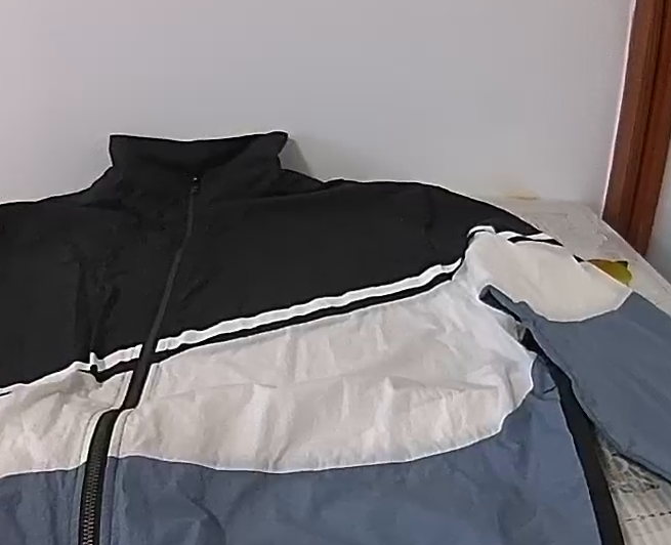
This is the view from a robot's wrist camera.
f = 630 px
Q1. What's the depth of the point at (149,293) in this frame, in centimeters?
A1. About 57 cm from the camera.

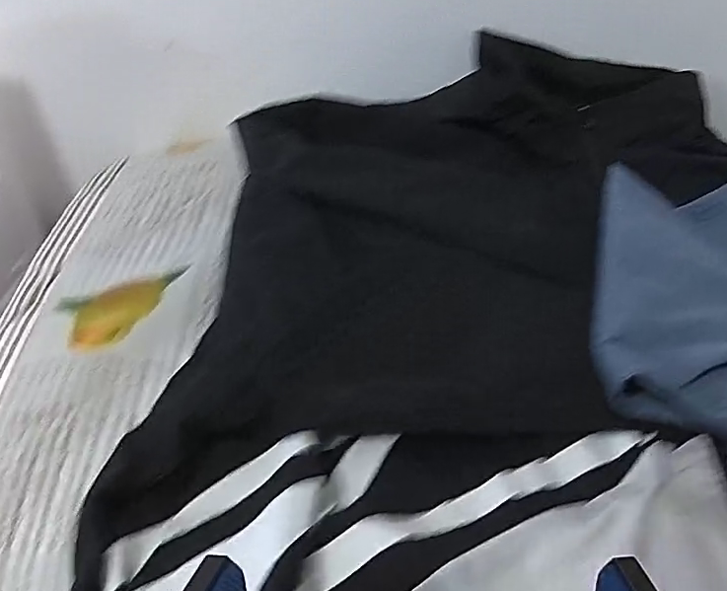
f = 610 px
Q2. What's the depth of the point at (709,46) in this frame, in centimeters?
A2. About 44 cm from the camera.

